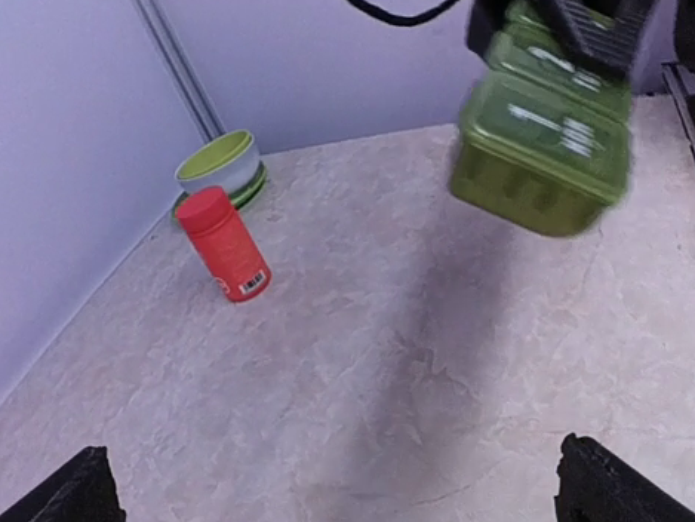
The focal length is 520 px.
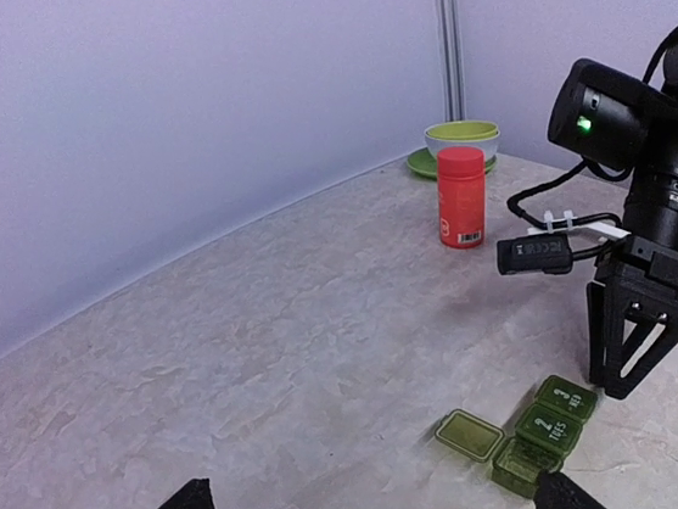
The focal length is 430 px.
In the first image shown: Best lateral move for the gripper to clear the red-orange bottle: right.
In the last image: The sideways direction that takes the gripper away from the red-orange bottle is left.
